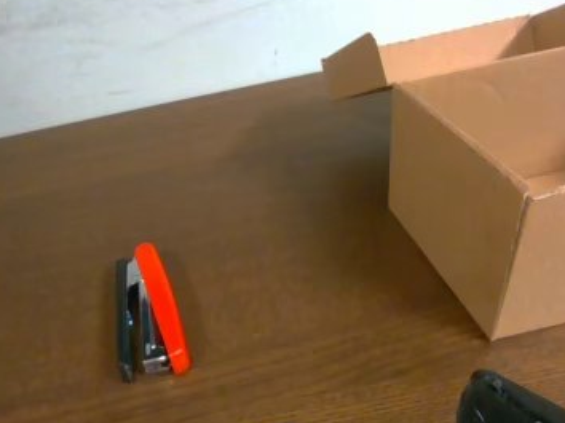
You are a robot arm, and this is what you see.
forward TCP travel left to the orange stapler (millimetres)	199
